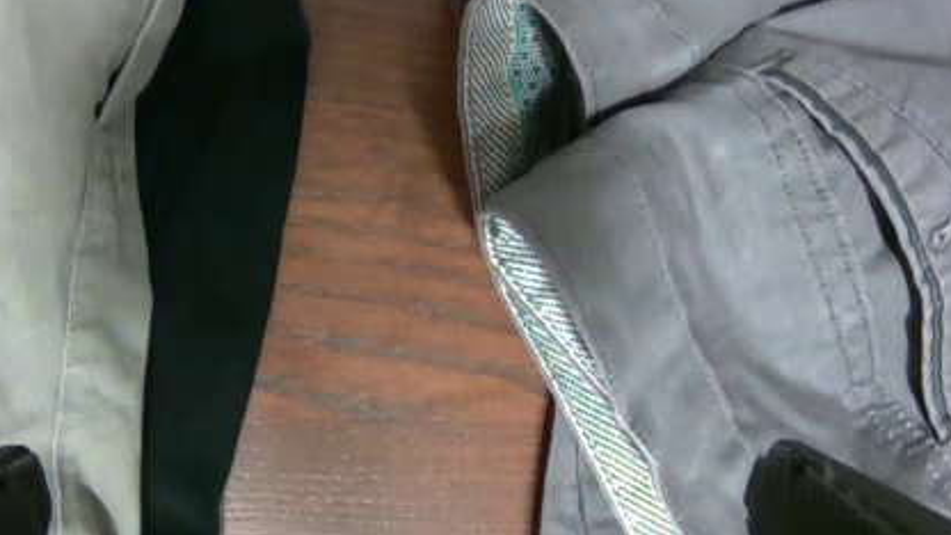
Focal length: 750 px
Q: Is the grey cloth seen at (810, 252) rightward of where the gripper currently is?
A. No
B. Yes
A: B.
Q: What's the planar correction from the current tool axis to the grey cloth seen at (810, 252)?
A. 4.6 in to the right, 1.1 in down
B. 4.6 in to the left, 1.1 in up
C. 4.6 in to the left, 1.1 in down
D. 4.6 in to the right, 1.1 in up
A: A.
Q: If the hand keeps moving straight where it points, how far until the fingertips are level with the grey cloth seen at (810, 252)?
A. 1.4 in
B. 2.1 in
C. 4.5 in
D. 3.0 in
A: C.
